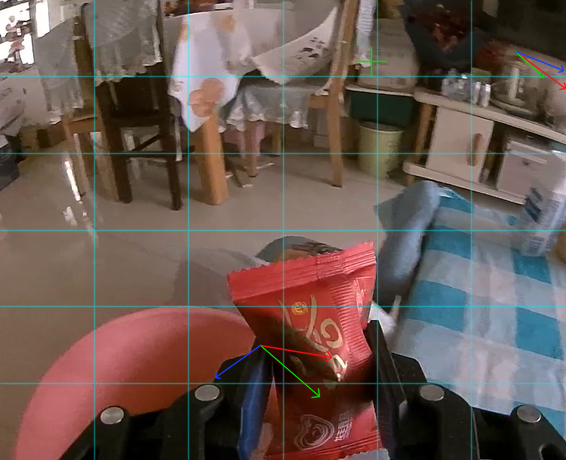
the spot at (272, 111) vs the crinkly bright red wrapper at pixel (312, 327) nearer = The crinkly bright red wrapper at pixel (312, 327).
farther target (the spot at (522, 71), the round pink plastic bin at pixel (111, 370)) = The spot at (522, 71).
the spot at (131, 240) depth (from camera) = 1194 mm.
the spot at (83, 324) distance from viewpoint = 861 mm.
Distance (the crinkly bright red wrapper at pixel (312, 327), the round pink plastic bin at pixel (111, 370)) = 196 mm.
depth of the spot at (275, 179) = 1499 mm.
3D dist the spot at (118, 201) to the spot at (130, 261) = 511 mm.
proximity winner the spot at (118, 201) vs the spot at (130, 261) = The spot at (130, 261).
